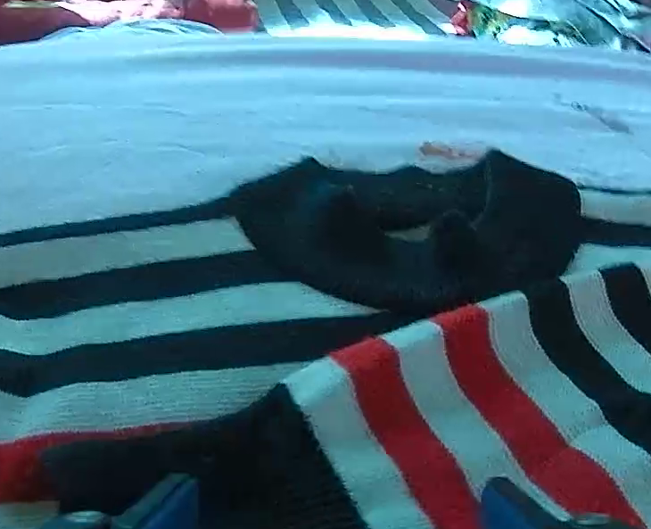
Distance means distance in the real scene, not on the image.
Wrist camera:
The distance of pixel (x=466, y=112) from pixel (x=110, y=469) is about 30.8 centimeters.
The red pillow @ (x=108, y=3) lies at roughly 136.1 centimeters from the camera.
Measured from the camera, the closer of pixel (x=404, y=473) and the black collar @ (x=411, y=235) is pixel (x=404, y=473).
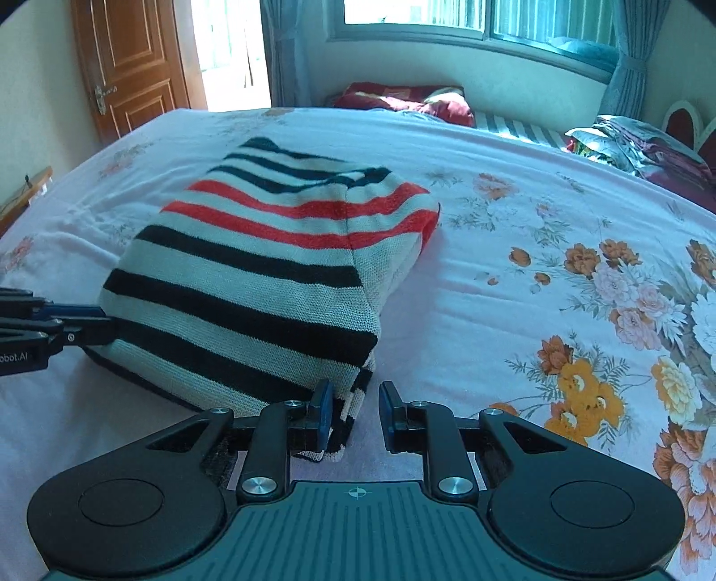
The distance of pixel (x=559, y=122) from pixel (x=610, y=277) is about 180.1 centimeters.
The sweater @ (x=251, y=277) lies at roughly 20.2 centimeters from the camera.
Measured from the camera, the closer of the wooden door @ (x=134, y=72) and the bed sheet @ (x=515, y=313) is the bed sheet.
